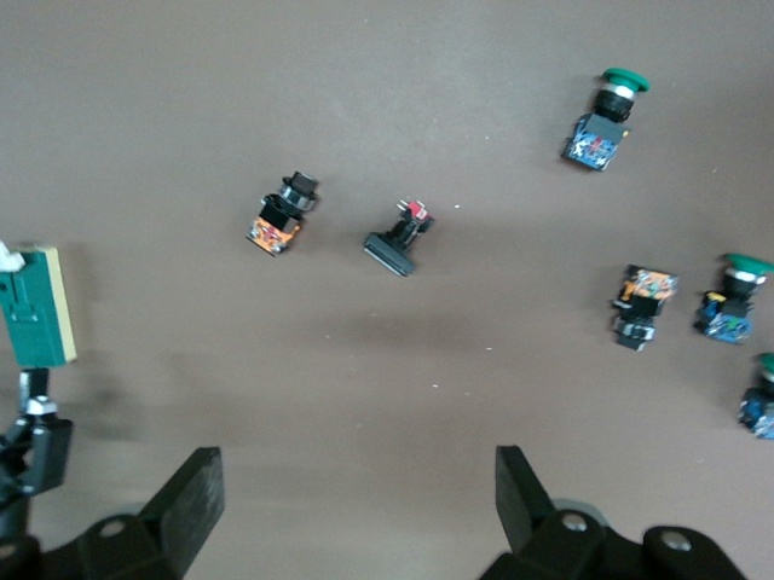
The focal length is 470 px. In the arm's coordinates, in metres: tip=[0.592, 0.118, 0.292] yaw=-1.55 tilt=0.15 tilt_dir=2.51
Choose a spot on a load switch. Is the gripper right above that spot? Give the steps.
Load switch: at (36, 308)
Spot straight below the gripper: (404, 280)
Error right in the image ≈ -0.359 m
Error up in the image ≈ -0.024 m
Image right, in the arm's axes = (cos(yaw), sin(yaw)) = (cos(-1.55), sin(-1.55)) = (0.021, -1.000)
Image up, in the arm's axes = (-sin(yaw), cos(yaw)) = (1.000, 0.021)
Move = error right × image right + error up × image up = -0.359 × (0.021, -1.000) + (-0.024) × (1.000, 0.021) = (-0.032, 0.358) m
Goal = tip + move = (0.592, 0.118) + (-0.032, 0.358) = (0.560, 0.476) m
Distance to move = √((-0.032)² + 0.358²) = 0.359 m
Lined up (within 0.02 m)? 0.359 ≥ 0.02, so no
